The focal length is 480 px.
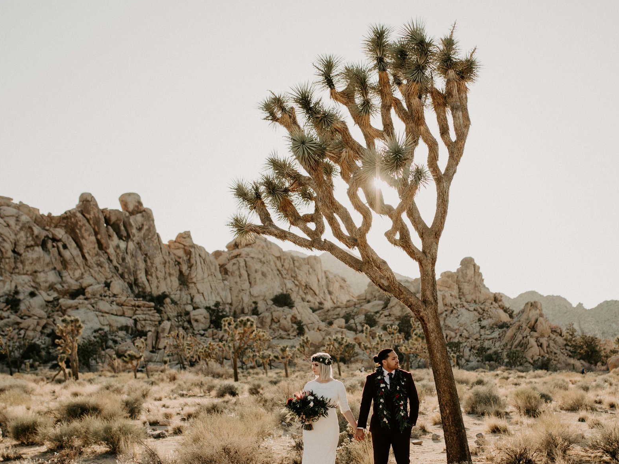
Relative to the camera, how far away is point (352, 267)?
353 inches

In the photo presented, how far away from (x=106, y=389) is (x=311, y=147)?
1790cm

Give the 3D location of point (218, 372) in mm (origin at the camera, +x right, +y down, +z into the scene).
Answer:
(-6849, 10946, 38442)

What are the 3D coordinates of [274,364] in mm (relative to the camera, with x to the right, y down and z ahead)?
(-3878, 15691, 57624)

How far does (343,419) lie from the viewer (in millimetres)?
10651

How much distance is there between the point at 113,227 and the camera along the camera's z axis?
71.8 metres

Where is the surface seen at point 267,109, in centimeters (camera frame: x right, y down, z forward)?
(-78, -244, 977)

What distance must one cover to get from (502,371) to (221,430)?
35.4m

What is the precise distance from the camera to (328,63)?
922cm

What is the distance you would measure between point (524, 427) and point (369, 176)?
23.1ft

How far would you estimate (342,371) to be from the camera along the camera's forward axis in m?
43.5

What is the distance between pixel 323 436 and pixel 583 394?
1316 centimetres

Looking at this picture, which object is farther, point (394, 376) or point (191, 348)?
point (191, 348)

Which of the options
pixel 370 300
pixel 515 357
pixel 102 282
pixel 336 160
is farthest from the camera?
pixel 370 300

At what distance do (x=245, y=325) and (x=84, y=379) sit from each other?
11029 millimetres

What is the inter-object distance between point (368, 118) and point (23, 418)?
1000 centimetres

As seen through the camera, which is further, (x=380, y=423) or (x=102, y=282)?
(x=102, y=282)

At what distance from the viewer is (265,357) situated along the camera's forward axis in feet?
141

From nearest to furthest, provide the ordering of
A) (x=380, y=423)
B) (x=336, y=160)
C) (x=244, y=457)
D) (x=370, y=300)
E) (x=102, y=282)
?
(x=380, y=423) < (x=244, y=457) < (x=336, y=160) < (x=102, y=282) < (x=370, y=300)

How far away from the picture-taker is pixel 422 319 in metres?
7.64

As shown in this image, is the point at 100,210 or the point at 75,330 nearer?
the point at 75,330

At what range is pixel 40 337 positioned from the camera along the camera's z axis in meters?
54.4

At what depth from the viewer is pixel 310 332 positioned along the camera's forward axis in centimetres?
6852
